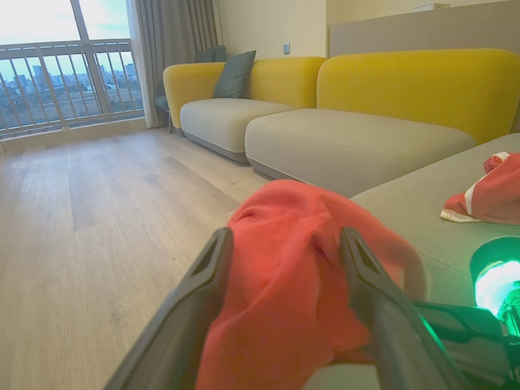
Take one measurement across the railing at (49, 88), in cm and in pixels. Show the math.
True size ≈ 85.6 cm
Edges: (44, 42), (55, 127)
Size in pixels = sqrt((55 - 44)^2 + (127 - 42)^2) = 86 px
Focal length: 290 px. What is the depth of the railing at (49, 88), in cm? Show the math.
Distance from the camera = focal length * true size / size in pixels = 290 * 85.6 / 86 = 288.7 cm
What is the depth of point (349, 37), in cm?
204.6
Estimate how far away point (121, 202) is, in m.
1.570
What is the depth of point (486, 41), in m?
1.369
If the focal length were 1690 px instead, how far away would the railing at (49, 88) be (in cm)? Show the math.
Distance from the camera = focal length * true size / size in pixels = 1690 * 85.6 / 86 = 1682.1 cm
